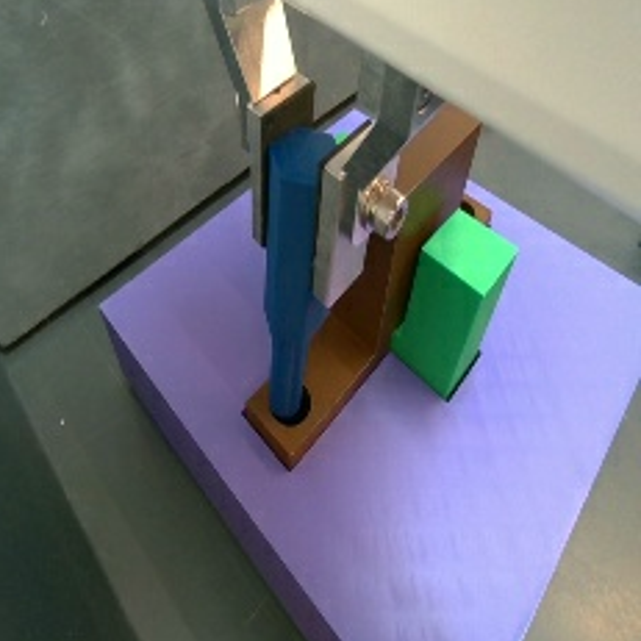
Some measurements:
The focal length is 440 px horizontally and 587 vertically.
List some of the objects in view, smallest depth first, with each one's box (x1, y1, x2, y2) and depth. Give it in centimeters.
brown bracket: [244, 105, 480, 469]; 17.2 cm
green rectangular block: [391, 211, 519, 400]; 17.9 cm

